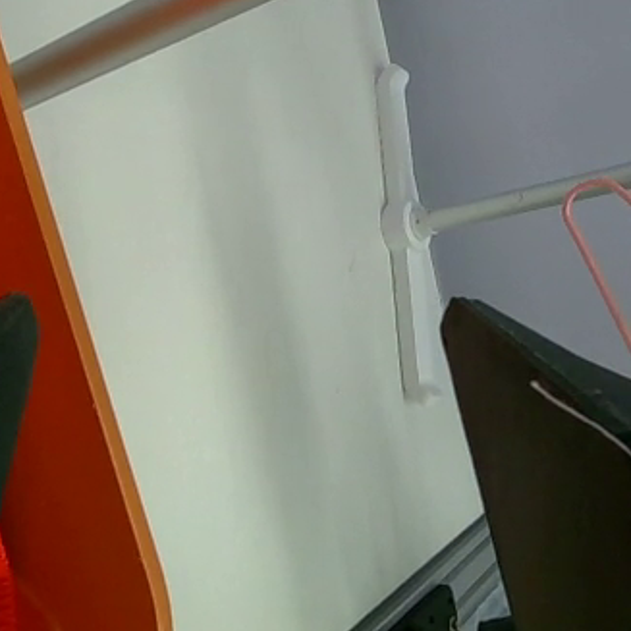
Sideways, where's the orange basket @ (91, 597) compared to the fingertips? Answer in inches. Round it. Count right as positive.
-2
